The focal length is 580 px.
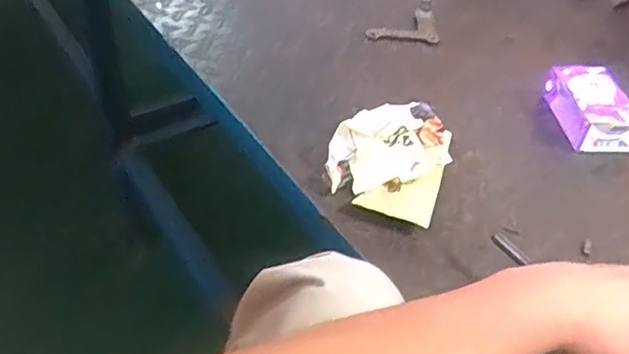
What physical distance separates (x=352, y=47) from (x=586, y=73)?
0.273 m

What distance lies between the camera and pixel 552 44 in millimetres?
783

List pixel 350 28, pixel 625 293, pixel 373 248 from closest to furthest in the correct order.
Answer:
pixel 625 293
pixel 373 248
pixel 350 28

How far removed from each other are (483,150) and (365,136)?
0.134 m

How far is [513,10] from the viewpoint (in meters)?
0.852

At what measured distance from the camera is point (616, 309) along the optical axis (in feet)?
1.025

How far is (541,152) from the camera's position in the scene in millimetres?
591

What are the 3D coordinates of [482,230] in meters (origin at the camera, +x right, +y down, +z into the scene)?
(0.149, 0.047, 0.508)

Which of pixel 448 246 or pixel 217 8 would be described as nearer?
pixel 448 246

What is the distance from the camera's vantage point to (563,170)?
1.885 ft

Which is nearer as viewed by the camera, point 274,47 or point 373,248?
point 373,248

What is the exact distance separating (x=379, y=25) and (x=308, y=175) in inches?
12.03

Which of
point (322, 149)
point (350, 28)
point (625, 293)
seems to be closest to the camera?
point (625, 293)

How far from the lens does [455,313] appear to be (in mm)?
297

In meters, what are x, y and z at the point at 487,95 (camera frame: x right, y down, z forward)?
(0.200, -0.095, 0.663)

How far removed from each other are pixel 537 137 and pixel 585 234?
136 millimetres

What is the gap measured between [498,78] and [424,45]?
10.4cm

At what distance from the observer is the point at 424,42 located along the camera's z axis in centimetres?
73.8

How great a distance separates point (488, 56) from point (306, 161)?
1.051 feet

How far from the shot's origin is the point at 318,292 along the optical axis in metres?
0.350

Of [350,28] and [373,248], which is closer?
[373,248]

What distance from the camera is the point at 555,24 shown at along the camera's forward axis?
0.830 meters

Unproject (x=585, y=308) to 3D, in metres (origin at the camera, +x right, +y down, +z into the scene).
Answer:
(0.144, 0.070, 0.305)
